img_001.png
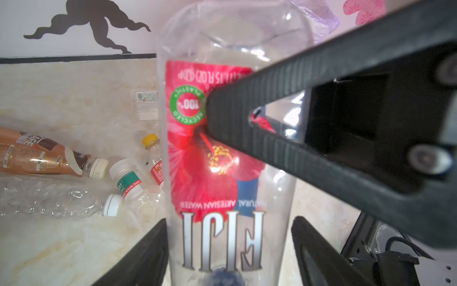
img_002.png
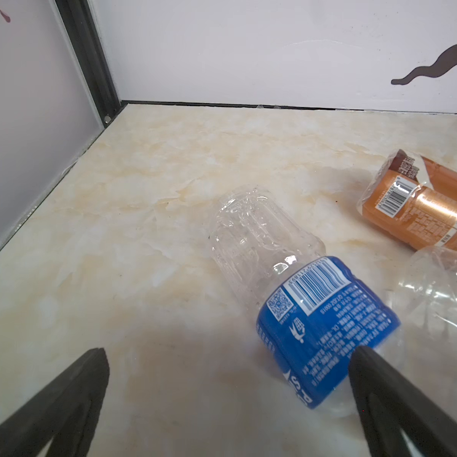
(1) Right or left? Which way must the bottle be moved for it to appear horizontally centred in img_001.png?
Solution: Right
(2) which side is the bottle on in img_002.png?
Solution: Right
